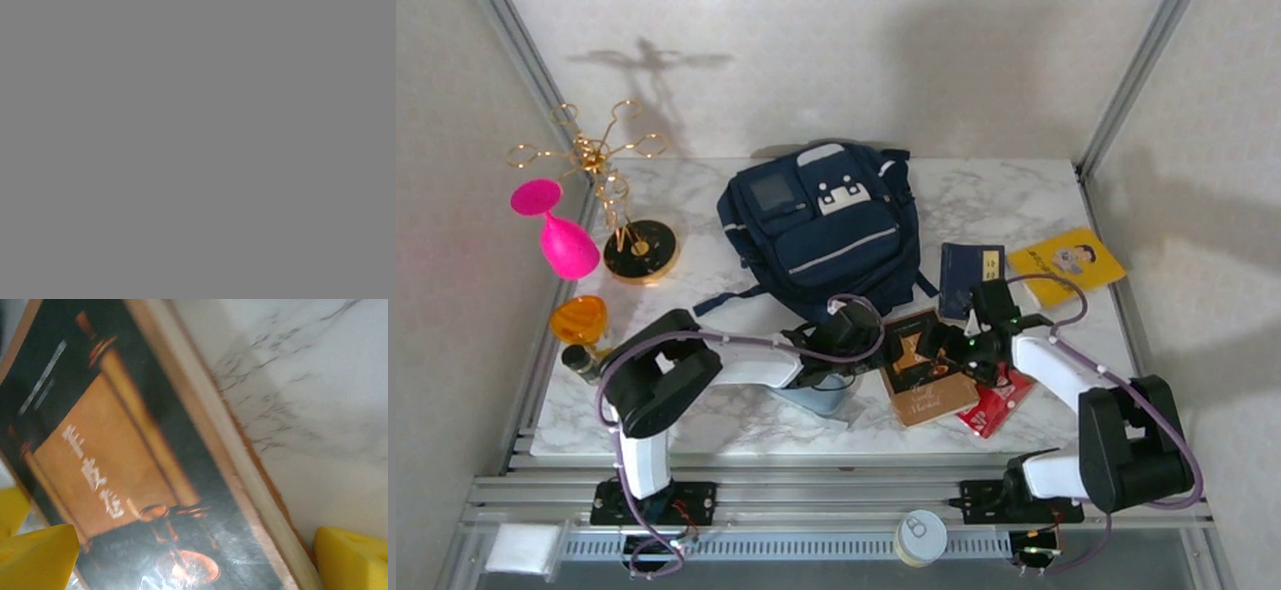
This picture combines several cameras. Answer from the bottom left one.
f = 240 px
Sideways and up-down adjustment to point the claw at the scroll-covered book at pixel (121, 451) in centimetres?
3 centimetres left, 3 centimetres up
How far is the scroll-covered book at pixel (121, 451) in front of your fingers, counting only the direction they point in centimetres?
2 centimetres
